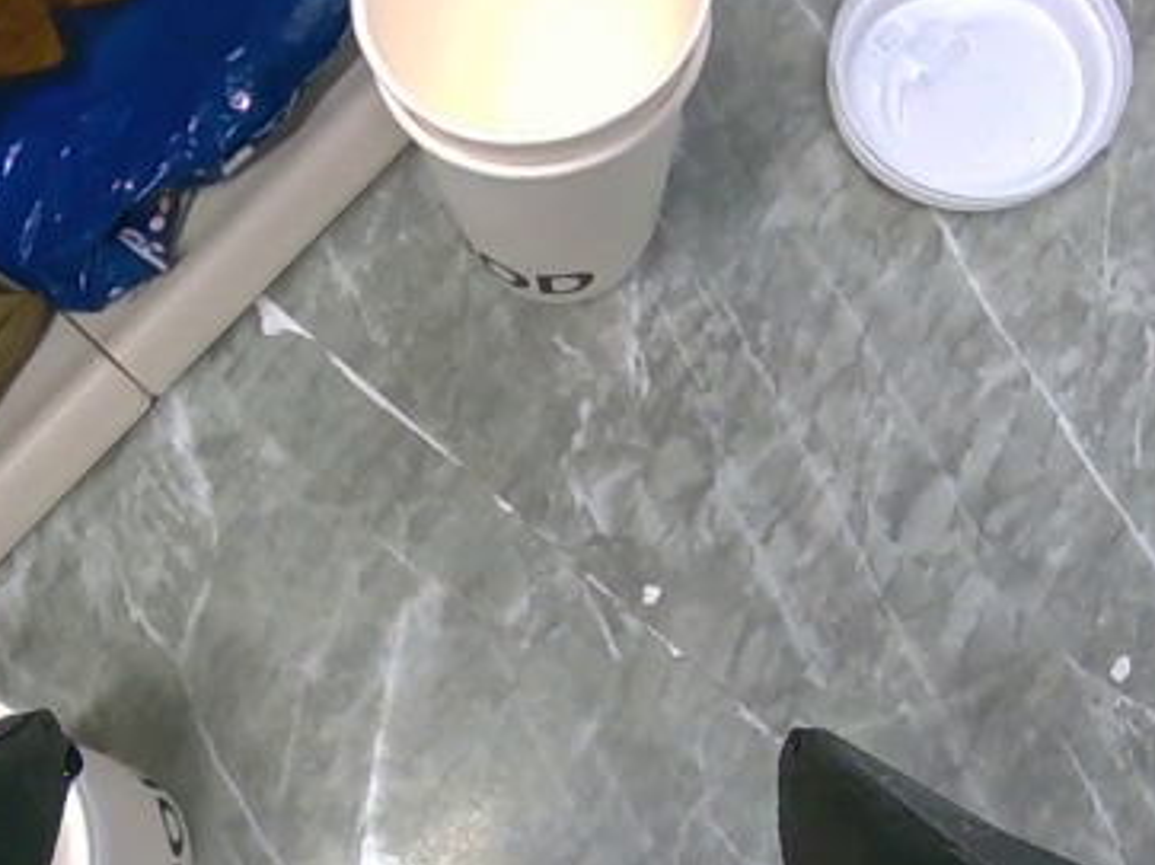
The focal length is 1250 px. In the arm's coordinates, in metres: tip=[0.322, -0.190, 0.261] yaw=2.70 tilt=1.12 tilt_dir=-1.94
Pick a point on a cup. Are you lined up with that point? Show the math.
Cup: at (528, 4)
Spot straight below the gripper: (559, 845)
Offset right in the image ≈ 0.001 m
Offset up in the image ≈ 0.203 m
Image right, in the arm's axes = (cos(yaw), sin(yaw)) = (cos(2.70), sin(2.70)) = (-0.904, 0.427)
Image up, in the arm's axes = (-sin(yaw), cos(yaw)) = (-0.427, -0.904)
Move = offset right × image right + offset up × image up = 0.001 × (-0.904, 0.427) + 0.203 × (-0.427, -0.904) = (-0.088, -0.183) m
Target = tip + move = (0.322, -0.190) + (-0.088, -0.183) = (0.234, -0.373) m
Distance to move = √((-0.088)² + (-0.183)²) = 0.203 m
Lined up (within 0.02 m)? 0.203 ≥ 0.02, so no
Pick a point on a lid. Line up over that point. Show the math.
Lid: at (984, 62)
Spot straight below the gripper: (559, 845)
Offset right in the image ≈ 0.142 m
Offset up in the image ≈ 0.252 m
Image right, in the arm's axes = (cos(yaw), sin(yaw)) = (cos(2.70), sin(2.70)) = (-0.904, 0.427)
Image up, in the arm's axes = (-sin(yaw), cos(yaw)) = (-0.427, -0.904)
Move = offset right × image right + offset up × image up = 0.142 × (-0.904, 0.427) + 0.252 × (-0.427, -0.904) = (-0.236, -0.167) m
Target = tip + move = (0.322, -0.190) + (-0.236, -0.167) = (0.086, -0.357) m
Distance to move = √((-0.236)² + (-0.167)²) = 0.289 m
Lined up already (within 0.02 m)? 0.289 ≥ 0.02, so no
